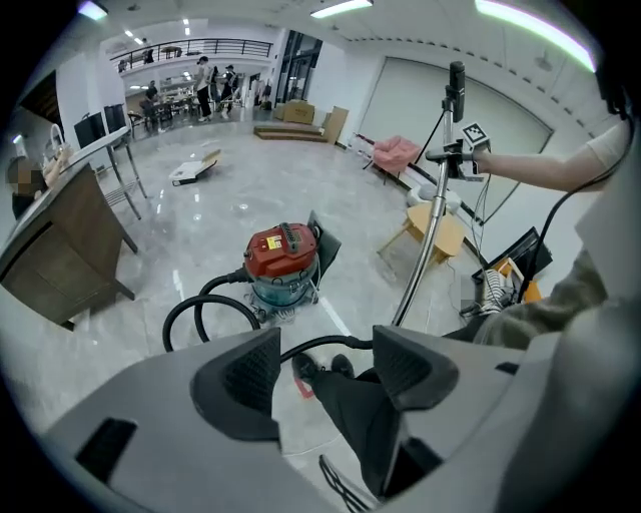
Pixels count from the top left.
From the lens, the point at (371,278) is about 114.5 cm away.
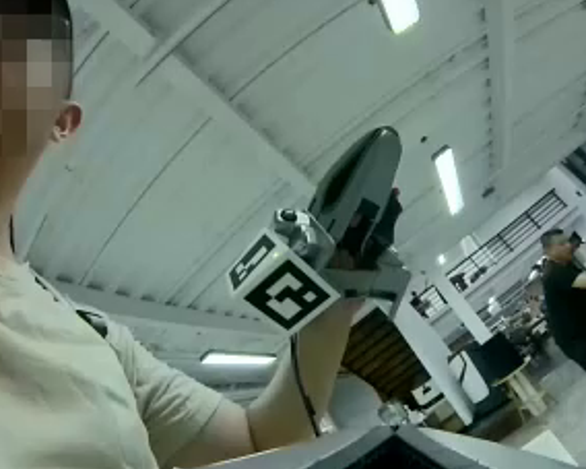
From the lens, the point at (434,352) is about 416.6 cm away.
